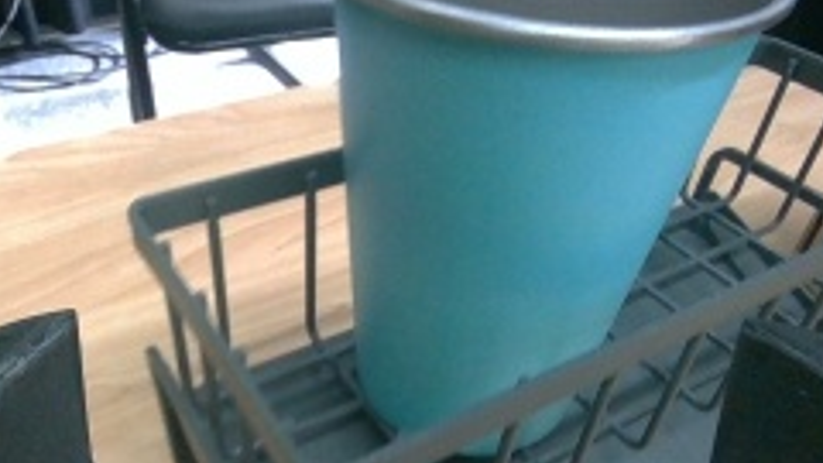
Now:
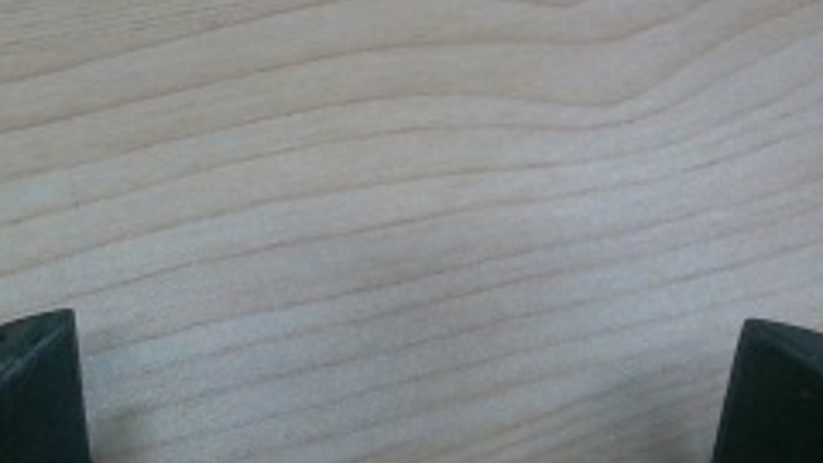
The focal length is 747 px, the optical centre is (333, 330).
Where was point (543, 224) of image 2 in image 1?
out of view
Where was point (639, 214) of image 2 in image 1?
out of view
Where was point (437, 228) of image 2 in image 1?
out of view
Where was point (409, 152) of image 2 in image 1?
out of view
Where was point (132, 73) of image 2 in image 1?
out of view
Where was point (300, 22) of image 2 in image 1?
out of view
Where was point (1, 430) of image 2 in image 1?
on the gripper
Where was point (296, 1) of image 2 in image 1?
out of view
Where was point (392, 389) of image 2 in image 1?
out of view
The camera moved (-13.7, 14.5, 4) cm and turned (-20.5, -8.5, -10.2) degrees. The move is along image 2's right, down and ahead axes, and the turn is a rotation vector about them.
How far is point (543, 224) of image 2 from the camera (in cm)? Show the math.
Same point in image 1: out of view, so can't triangulate
Estimated depth ≈ 11.8 cm
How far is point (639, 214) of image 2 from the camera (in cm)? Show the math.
Same point in image 1: out of view, so can't triangulate
Estimated depth ≈ 11.9 cm
